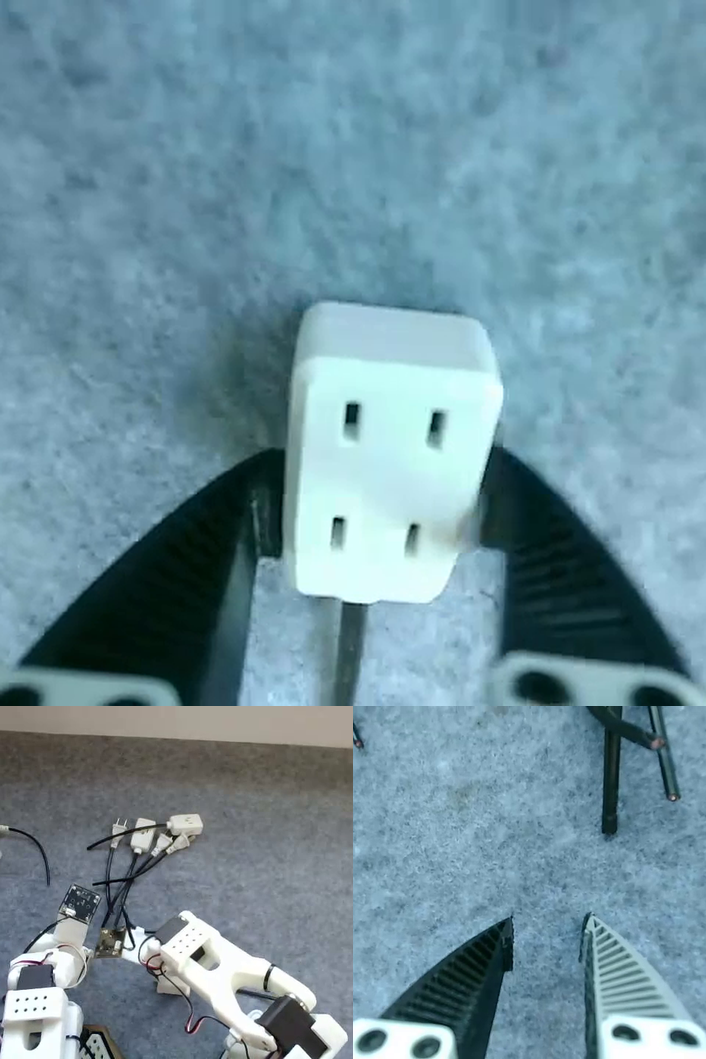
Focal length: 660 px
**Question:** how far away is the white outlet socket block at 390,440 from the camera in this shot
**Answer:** 93 mm

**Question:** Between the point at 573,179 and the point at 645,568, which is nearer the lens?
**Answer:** the point at 573,179

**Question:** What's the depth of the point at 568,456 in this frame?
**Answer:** 119 mm

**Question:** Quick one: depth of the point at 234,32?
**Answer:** 89 mm

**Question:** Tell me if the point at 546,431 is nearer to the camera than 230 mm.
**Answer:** yes

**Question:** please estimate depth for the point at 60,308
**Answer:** 110 mm

